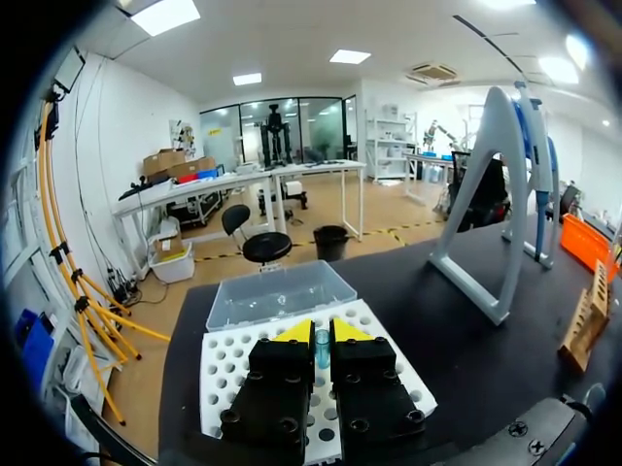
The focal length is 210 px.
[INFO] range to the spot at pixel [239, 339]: 12 cm.
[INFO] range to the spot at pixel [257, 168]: 148 cm.
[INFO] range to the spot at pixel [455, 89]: 304 cm.
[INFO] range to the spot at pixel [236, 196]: 393 cm.
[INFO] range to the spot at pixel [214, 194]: 304 cm.
